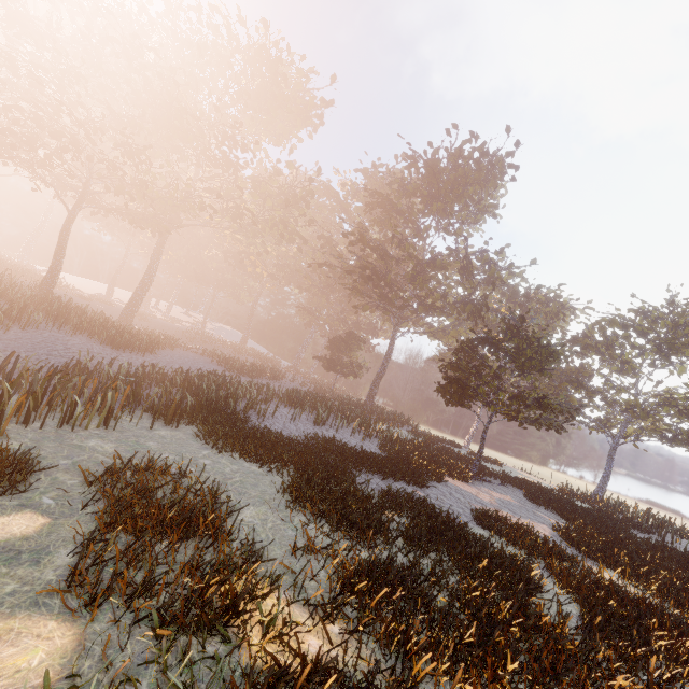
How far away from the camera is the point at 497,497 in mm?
15461

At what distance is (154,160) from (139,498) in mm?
39293

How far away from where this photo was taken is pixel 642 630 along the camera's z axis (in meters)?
6.39

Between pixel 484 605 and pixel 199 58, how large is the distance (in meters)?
43.4

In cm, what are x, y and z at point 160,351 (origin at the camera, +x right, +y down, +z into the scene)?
(-1563, 60, 2934)

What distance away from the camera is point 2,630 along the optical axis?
10.6 ft

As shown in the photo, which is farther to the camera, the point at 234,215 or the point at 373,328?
the point at 373,328

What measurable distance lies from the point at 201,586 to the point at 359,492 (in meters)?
5.51

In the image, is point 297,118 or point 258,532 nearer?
point 258,532

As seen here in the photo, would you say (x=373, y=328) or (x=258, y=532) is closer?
(x=258, y=532)

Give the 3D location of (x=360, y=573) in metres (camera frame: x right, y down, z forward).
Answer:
(0.26, 3.80, 5.72)

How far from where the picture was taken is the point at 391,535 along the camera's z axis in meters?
7.51

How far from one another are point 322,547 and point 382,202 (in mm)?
34364

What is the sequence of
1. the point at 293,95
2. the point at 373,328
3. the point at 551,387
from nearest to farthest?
1. the point at 551,387
2. the point at 293,95
3. the point at 373,328

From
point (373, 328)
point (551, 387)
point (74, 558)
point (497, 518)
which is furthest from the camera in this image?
point (373, 328)

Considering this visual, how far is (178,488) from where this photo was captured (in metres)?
6.48

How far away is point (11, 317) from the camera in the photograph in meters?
17.7

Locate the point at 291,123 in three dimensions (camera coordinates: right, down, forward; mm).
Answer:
(-6859, -28477, 44344)

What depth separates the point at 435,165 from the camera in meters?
32.3

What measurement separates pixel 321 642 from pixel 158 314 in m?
69.9

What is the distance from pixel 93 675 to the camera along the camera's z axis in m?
3.11

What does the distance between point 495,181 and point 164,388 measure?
30517mm

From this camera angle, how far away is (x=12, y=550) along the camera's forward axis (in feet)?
13.7
